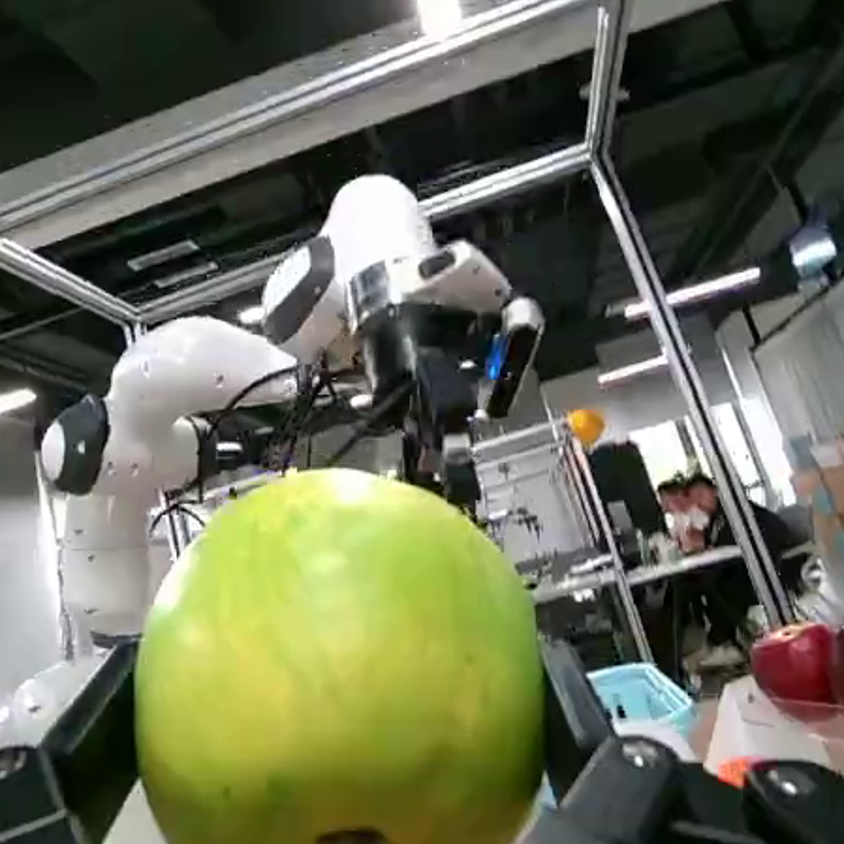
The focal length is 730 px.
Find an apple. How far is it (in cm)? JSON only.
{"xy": [790, 658], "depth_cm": 59.9}
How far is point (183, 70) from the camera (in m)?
2.728
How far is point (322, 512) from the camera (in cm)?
12.7
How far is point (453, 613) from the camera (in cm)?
11.9
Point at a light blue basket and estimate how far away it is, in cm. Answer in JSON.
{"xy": [636, 690], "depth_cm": 96.0}
